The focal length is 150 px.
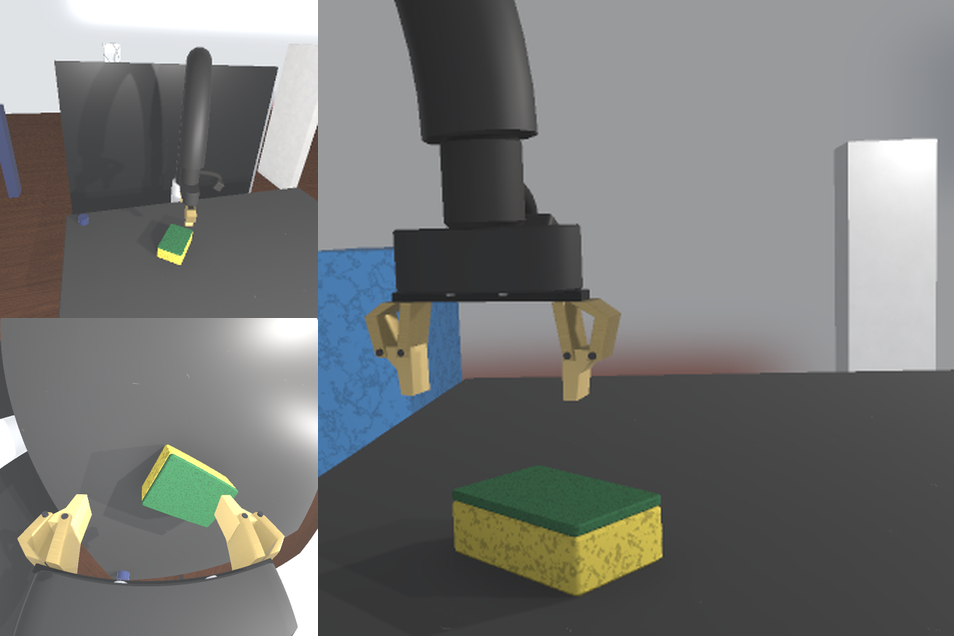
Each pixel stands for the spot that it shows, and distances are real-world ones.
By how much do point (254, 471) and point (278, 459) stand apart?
5.9cm

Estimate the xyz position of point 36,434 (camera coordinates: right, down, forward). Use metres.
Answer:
(-0.160, -0.057, 0.144)

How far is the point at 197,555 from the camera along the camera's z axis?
0.299 metres

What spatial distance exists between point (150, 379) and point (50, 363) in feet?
0.404

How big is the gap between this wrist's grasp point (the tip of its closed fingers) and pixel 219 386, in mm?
151

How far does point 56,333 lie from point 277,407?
30.7 centimetres

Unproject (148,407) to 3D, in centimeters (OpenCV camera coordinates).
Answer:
(-0.9, -7.5, 15.0)

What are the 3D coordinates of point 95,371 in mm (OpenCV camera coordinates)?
(-64, -114, 122)

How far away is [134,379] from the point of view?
0.133 meters

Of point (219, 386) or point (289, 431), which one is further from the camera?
point (289, 431)

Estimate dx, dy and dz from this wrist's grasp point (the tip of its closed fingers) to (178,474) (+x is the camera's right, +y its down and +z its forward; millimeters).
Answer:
(22, -25, 44)

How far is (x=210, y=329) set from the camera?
0.106m

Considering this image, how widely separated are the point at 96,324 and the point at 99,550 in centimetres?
37.0

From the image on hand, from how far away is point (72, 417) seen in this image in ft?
0.468

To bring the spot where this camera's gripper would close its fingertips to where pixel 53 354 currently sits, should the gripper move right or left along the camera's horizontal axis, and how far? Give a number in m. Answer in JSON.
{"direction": "left", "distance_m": 0.113}

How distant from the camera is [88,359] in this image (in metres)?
0.114

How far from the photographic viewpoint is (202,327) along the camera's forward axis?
105mm

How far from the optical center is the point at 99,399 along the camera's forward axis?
0.454 ft

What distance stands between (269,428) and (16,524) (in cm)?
67.2

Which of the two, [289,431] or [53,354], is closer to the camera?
[53,354]

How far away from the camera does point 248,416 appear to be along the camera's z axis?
0.532 feet

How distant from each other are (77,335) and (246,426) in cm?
23.5

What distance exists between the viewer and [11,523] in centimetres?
28.4

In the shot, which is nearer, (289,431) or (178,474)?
(178,474)
